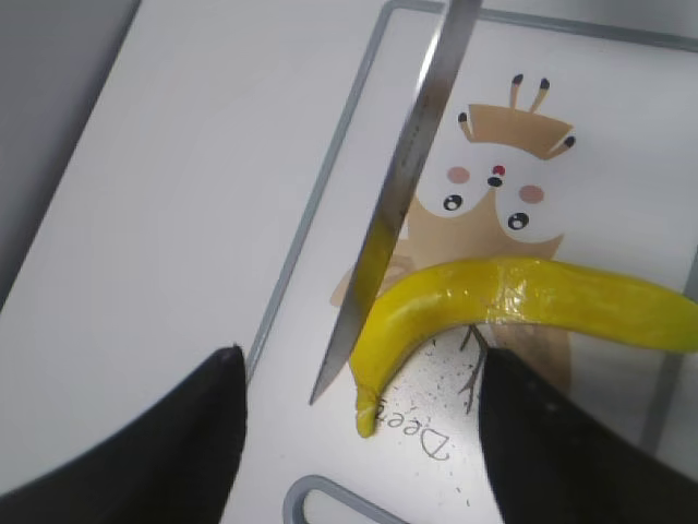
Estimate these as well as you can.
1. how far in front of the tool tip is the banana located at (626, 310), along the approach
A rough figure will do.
I'd say 12 cm.
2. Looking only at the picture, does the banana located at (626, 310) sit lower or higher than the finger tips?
In the picture, the banana located at (626, 310) appears higher than the finger tips.
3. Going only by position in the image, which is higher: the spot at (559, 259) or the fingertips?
The spot at (559, 259) is higher in the image.
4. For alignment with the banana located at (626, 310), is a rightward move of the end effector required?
yes
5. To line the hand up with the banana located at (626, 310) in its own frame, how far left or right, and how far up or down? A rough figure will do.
The gripper should go 12 cm right and 4 cm down.
